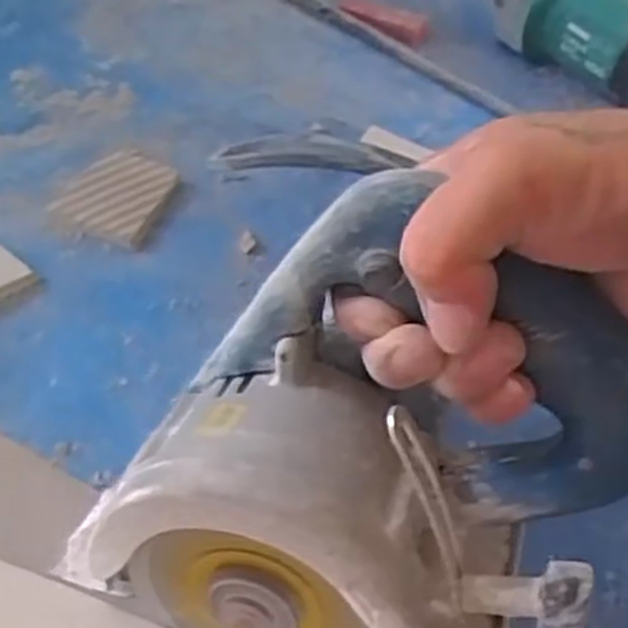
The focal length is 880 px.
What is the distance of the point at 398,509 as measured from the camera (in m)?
0.29

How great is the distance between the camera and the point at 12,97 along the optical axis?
613 millimetres

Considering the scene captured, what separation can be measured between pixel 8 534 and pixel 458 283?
0.26 metres

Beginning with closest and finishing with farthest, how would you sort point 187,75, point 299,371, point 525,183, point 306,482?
point 525,183, point 306,482, point 299,371, point 187,75

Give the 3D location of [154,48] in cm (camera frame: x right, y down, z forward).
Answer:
(-11.8, -19.4, 65.5)

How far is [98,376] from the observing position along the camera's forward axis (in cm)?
47.5

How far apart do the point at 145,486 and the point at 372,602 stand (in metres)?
0.08

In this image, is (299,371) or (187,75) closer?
(299,371)

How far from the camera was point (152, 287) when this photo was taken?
20.40 inches

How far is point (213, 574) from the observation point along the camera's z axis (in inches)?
11.74

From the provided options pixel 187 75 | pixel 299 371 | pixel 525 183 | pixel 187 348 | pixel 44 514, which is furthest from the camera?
pixel 187 75

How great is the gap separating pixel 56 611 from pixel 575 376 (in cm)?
20.6

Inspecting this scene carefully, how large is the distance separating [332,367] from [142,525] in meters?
0.09

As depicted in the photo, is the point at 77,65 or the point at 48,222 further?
the point at 77,65

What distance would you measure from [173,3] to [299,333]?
48.5 cm

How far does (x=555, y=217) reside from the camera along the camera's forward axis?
0.25 m

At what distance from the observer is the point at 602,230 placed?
25.6 centimetres

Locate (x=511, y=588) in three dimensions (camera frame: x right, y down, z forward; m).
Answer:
(0.063, 0.088, 0.286)

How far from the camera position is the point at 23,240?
1.733ft

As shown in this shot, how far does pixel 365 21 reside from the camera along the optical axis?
0.70 meters

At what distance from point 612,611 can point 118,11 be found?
21.83 inches

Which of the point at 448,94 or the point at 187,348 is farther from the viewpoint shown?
the point at 448,94

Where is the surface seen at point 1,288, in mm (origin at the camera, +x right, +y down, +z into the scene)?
(-181, -15, 499)
